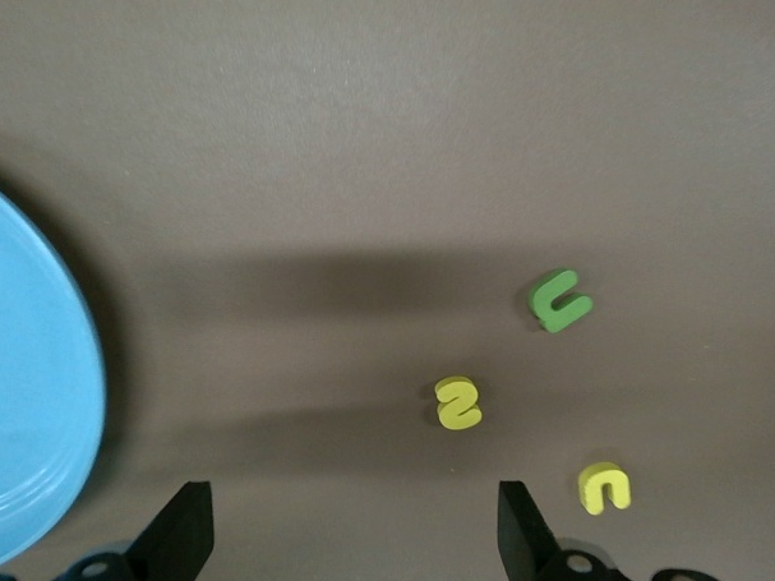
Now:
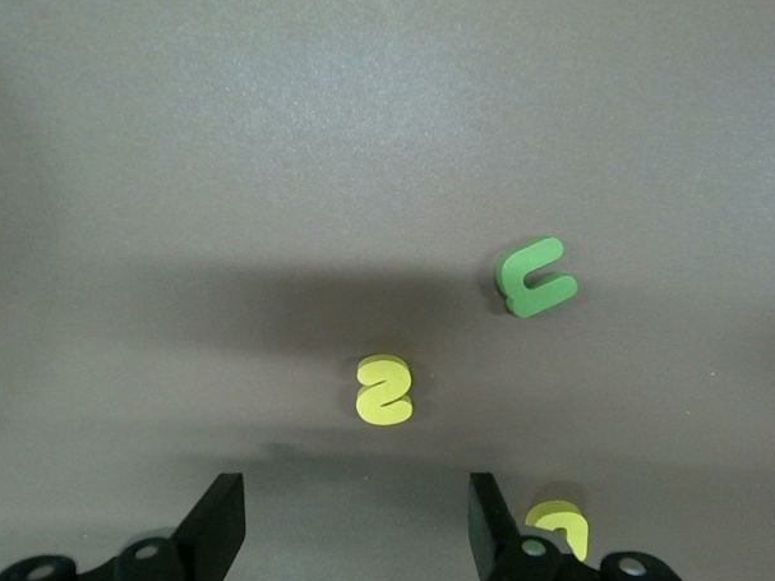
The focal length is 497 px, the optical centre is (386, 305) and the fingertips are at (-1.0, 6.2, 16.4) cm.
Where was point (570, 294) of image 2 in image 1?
[586, 310]
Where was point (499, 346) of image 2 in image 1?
[539, 355]
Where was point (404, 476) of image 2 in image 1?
[482, 465]
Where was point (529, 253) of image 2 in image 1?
[552, 284]
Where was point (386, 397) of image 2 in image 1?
[460, 408]
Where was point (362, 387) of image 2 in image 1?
[441, 404]
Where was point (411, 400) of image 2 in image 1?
[480, 407]
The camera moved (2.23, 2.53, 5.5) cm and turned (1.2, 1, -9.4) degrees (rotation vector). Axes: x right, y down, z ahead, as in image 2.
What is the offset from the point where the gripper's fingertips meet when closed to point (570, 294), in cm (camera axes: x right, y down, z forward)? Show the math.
Match in image 1: (586, 310)
Lens distortion: small
With the camera's turn undone = (586, 310) rotated by (-1.2, -1, 9.4) degrees = (572, 352)
Disparity in y = 352 - 294 = 58 px
Pixels from centre = 352 - 305 = 47 px
Depth = (focal length · move down - pixels from centre · move ahead) / disparity = (497 · 2.53 - 47 · 5.5) / 58 = (1257.41 - 258.5) / 58 = 998.91 / 58 = 17.2 cm
Right of the camera = (x - centre x) · depth / focal length = (570 - 386) · 17.2 / 497 = 6.4 cm
Down from the camera = (y - centre y) · depth / focal length = (294 - 305) · 17.2 / 497 = -0.4 cm
From the fingertips = (right, down, depth) - fingertips = (6.4, -0.4, 17.2) - (-1.0, 6.2, 16.4) = (7.4, -6.6, 0.8) cm
Between the fingers? no
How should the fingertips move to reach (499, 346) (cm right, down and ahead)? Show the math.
Match in image 1: (539, 355)
Lens distortion: small
With the camera's turn undone = (539, 355) rotated by (-1.2, -1, 9.4) degrees = (519, 389)
Disparity in y = 389 - 346 = 43 px
Pixels from centre = 389 - 305 = 84 px
Depth = (focal length · move down - pixels from centre · move ahead) / disparity = (497 · 2.53 - 84 · 5.5) / 43 = (1257.41 - 462) / 43 = 795.41 / 43 = 18.5 cm
Right of the camera = (x - centre x) · depth / focal length = (499 - 386) · 18.5 / 497 = 4.2 cm
Down from the camera = (y - centre y) · depth / focal length = (346 - 305) · 18.5 / 497 = 1.5 cm
From the fingertips = (right, down, depth) - fingertips = (4.2, 1.5, 18.5) - (-1.0, 6.2, 16.4) = (5.2, -4.7, 2.1) cm
Between the fingers? no
